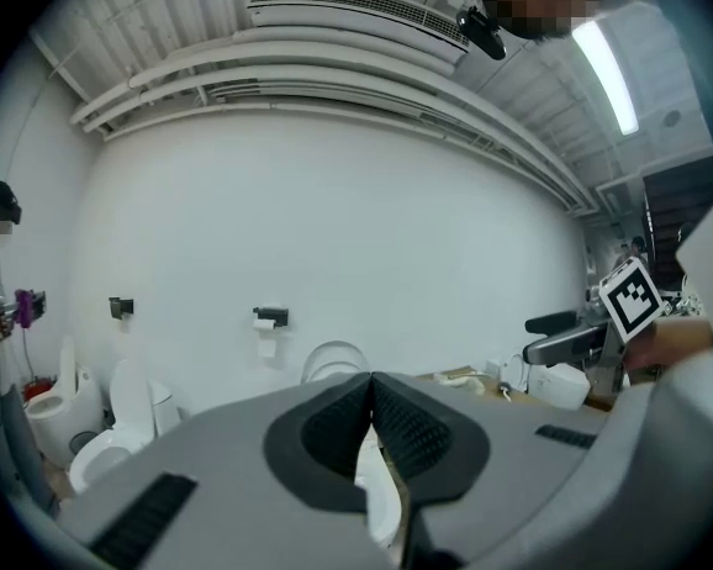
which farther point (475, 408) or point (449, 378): point (449, 378)
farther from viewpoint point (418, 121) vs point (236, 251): point (418, 121)
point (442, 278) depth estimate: 1.185 metres
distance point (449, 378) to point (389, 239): 0.964 metres
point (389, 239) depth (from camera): 1.121 metres
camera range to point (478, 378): 0.948 metres
